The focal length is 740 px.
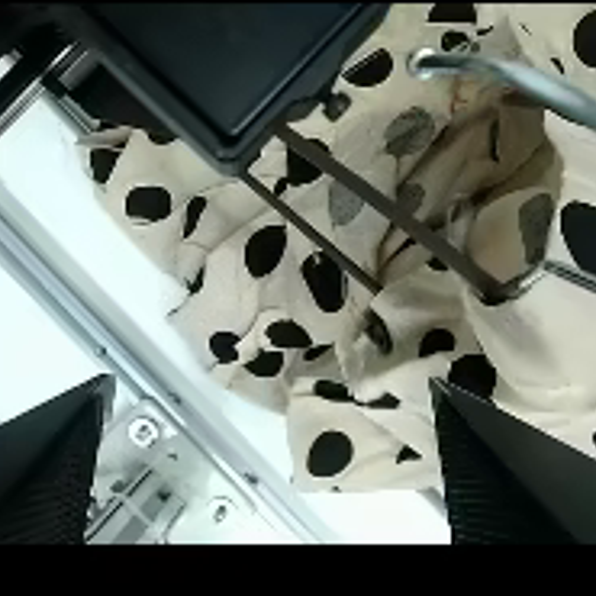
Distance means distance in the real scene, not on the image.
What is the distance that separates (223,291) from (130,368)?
12.2 cm

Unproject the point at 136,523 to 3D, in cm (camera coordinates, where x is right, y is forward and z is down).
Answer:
(-10.0, 45.1, 14.0)

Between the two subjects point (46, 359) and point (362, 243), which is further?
point (46, 359)

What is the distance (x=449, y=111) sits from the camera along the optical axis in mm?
367

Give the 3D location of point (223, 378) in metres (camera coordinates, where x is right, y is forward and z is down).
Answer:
(-0.046, 0.455, 0.050)

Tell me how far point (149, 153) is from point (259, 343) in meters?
0.127

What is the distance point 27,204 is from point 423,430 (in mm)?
300

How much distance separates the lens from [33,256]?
0.483 metres

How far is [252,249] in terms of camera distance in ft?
1.273

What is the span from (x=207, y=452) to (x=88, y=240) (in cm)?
15.8

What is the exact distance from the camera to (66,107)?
0.451 meters

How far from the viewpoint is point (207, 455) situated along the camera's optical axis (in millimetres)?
478

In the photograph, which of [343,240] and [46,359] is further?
[46,359]

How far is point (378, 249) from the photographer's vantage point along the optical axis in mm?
368

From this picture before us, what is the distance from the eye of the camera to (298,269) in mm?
376

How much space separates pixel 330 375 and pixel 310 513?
0.128m

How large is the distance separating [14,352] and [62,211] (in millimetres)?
111

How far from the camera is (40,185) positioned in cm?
47.4

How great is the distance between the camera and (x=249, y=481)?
0.476m

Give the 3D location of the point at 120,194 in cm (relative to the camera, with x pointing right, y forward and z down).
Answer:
(-10.6, 43.9, -6.2)
